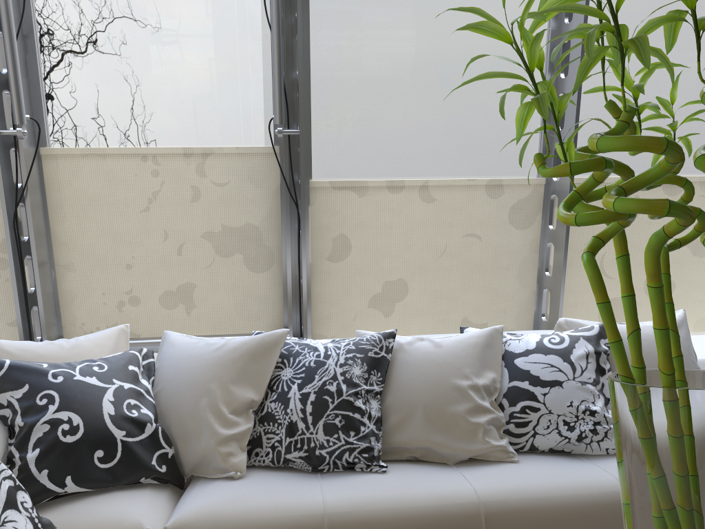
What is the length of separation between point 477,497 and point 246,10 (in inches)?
109

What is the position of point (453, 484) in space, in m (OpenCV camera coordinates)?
(0.31, 0.68, 1.88)

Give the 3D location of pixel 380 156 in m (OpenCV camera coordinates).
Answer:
(0.17, -0.64, 3.63)

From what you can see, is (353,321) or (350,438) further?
(353,321)

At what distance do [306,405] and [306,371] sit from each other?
13cm

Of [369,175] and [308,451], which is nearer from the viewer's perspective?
[308,451]

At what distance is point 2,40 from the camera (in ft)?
10.4

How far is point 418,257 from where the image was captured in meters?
3.74

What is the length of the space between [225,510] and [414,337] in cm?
96

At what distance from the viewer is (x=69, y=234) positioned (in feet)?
11.4

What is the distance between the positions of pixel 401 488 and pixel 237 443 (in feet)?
1.86

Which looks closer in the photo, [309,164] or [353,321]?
[309,164]

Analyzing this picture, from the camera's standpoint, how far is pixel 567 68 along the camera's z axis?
361 cm

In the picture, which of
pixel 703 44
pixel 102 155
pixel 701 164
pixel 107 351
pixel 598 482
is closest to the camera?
pixel 701 164

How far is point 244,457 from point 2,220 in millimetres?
2286

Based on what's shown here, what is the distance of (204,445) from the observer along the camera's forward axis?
6.59 feet

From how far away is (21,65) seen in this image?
126 inches

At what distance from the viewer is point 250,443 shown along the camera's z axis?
6.94 ft

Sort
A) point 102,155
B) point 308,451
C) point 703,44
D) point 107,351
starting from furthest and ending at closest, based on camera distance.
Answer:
point 703,44
point 102,155
point 107,351
point 308,451

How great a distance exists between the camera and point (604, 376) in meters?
2.31

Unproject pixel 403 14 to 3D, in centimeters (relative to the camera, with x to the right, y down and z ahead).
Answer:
(29, -142, 346)

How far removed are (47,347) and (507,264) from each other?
2.63m

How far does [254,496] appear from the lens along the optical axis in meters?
1.82
